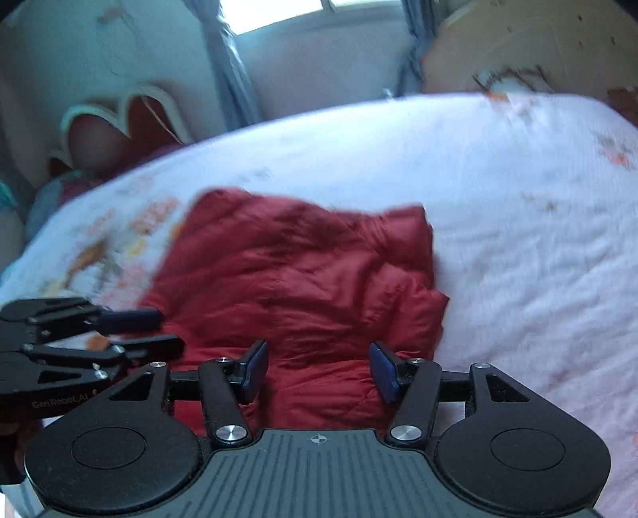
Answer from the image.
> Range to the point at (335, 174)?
I'd estimate 33.2 cm.
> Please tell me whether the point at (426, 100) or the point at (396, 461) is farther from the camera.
The point at (426, 100), I'd say.
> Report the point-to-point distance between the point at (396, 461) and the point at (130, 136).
Roughly 189.5 cm.
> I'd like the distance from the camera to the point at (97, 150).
Somewhere near 139.7 cm.
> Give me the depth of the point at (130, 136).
Somewhere near 133.5 cm.
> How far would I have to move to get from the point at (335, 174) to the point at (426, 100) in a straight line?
27.4 cm
